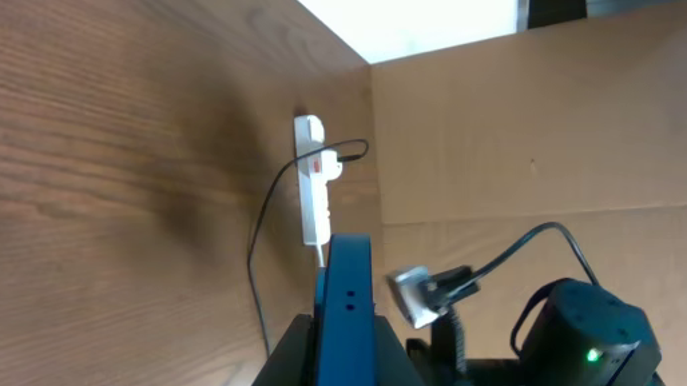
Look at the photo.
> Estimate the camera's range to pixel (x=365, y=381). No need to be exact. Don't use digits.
sixty-eight millimetres
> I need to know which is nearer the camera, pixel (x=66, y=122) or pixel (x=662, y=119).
pixel (x=66, y=122)
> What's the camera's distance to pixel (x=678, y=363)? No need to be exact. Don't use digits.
eight hundred thirty millimetres
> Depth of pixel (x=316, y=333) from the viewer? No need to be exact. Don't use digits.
eighty-three millimetres
